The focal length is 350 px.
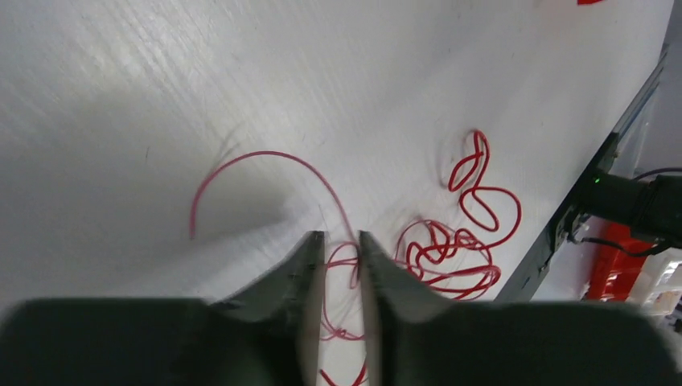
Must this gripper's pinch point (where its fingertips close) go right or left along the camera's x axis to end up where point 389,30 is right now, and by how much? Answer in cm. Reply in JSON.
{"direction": "right", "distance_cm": 2.2}

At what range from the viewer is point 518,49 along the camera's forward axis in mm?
244

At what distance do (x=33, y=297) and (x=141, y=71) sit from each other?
0.074m

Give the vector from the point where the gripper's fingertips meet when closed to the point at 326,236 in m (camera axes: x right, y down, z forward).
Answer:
(-0.009, 0.002, 0.028)

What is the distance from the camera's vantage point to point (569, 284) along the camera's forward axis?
68.1 centimetres

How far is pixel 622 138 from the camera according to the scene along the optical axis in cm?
55.2

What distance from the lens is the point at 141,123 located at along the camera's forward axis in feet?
0.350

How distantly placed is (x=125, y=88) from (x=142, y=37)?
1.6 cm

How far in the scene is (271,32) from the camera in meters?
0.124

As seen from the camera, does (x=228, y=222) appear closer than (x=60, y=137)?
No

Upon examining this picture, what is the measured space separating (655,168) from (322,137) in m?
0.885

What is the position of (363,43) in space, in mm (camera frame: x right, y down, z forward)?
(8, -67, 153)

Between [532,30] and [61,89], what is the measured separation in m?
0.276

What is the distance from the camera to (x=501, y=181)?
0.971 ft

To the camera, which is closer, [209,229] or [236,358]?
[236,358]

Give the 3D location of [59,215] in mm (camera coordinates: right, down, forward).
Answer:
(-83, 6, 100)

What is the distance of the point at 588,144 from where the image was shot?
43.7 centimetres

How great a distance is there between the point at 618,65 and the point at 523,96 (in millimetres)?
245

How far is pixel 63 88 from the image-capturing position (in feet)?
0.301

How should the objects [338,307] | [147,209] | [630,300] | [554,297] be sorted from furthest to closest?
1. [630,300]
2. [554,297]
3. [338,307]
4. [147,209]

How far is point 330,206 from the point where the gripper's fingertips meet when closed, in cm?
2.7

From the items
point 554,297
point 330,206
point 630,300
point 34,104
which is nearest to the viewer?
point 34,104

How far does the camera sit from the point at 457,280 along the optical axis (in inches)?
11.96

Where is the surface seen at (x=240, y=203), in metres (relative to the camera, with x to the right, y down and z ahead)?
(-0.042, 0.003, 0.139)

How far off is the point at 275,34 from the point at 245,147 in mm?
42

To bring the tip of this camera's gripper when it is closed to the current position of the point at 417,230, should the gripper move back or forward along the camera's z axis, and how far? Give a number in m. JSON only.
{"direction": "forward", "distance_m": 0.083}

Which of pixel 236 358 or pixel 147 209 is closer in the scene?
pixel 236 358
